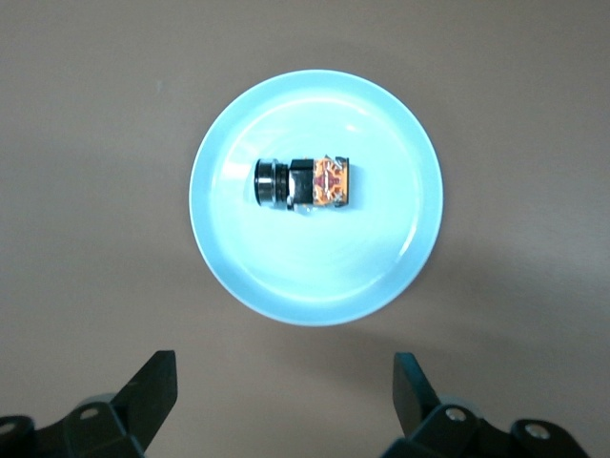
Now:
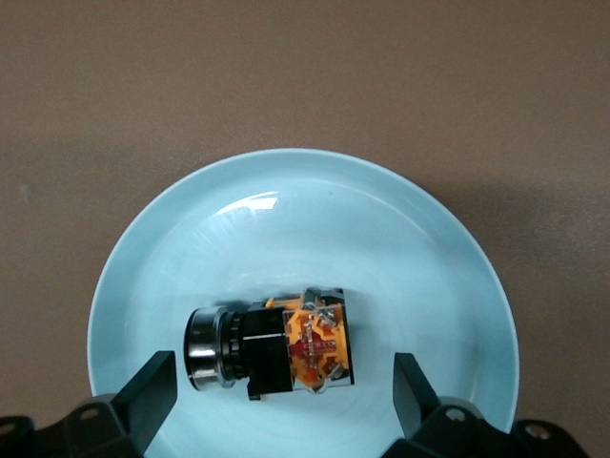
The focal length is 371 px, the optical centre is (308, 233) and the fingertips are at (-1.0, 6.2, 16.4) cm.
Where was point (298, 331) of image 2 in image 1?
[320, 170]
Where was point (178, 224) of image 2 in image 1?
[250, 114]
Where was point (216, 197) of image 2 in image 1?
[275, 98]
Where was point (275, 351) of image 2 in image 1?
[306, 180]
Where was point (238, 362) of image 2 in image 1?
[284, 190]
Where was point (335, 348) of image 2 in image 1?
[340, 183]
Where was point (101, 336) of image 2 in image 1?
[198, 177]
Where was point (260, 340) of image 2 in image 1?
[299, 173]
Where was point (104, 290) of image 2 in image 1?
[203, 150]
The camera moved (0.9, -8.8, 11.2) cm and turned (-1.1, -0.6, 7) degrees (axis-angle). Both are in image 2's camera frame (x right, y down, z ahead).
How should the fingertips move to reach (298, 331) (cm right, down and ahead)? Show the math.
Match in image 1: (320, 170)
Lens distortion: small
With the camera's turn undone = (320, 170) rotated by (1.1, 0.6, -7) degrees = (316, 161)
Disparity in y = 161 − 331 = -170 px
Pixels from centre = 161 − 233 = -72 px
Depth = (focal length × move down − pixels from centre × move ahead) / disparity = (371 × (-8.8) − (-72) × 11.2) / (-170) = (-3264.8 − (-806.4)) / (-170) = -2458.4 / (-170) = 14.5 cm
Right of the camera = (x − centre x) × depth / focal length = (298 − 308) × 14.5 / 371 = -0.4 cm
Down from the camera = (y − centre y) × depth / focal length = (331 − 233) × 14.5 / 371 = 3.8 cm
Offset = (right, down, depth) − fingertips = (-0.4, 3.8, 14.5) − (-1.0, 6.2, 16.4) = (0.6, -2.4, -1.9) cm
If I closed now, would that point be between the fingertips? no
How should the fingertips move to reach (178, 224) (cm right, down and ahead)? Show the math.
Match in image 1: (250, 114)
Lens distortion: small
With the camera's turn undone = (250, 114) rotated by (1.1, 0.6, -7) degrees = (239, 114)
Disparity in y = 114 − 224 = -110 px
Pixels from centre = 114 − 233 = -119 px
Depth = (focal length × move down − pixels from centre × move ahead) / disparity = (371 × (-8.8) − (-119) × 11.2) / (-110) = (-3264.8 − (-1332.8)) / (-110) = -1932 / (-110) = 17.6 cm
Right of the camera = (x − centre x) × depth / focal length = (178 − 308) × 17.6 / 371 = -6.2 cm
Down from the camera = (y − centre y) × depth / focal length = (224 − 233) × 17.6 / 371 = -0.4 cm
Offset = (right, down, depth) − fingertips = (-6.2, -0.4, 17.6) − (-1.0, 6.2, 16.4) = (-5.2, -6.6, 1.2) cm
If I closed now, would that point be between the fingertips? no
